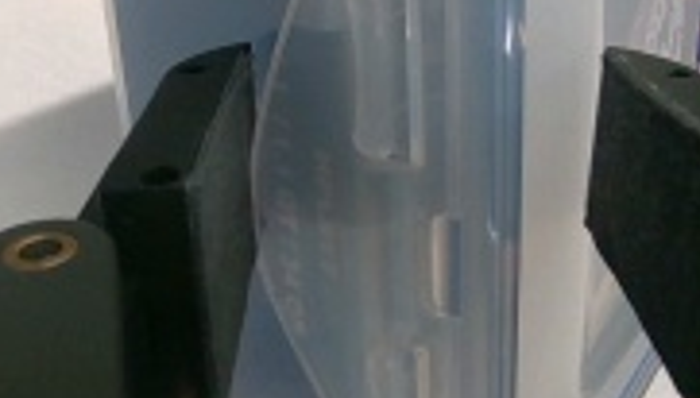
Q: Could you estimate how much farther the spot at column 230, row 1 is from the camera than the translucent side latch @ column 373, row 152, in metres? Just the number.
A: 0.022
Q: Pick the nearer of the spot at column 32, row 311 and the spot at column 493, row 59.
A: spot at column 32, row 311
Q: Report the point-to-point distance between the spot at column 458, row 59 and the translucent side latch @ column 373, row 152. [metres] Just the number.
A: 0.018
Q: is the spot at column 380, row 164 further away than 0.2 meters from cam
A: no
Q: The spot at column 133, row 229 — depth, in metres? Just the number.
A: 0.081
Q: Which one is deeper in the image, the spot at column 268, row 13 or the spot at column 458, row 59?
A: spot at column 268, row 13
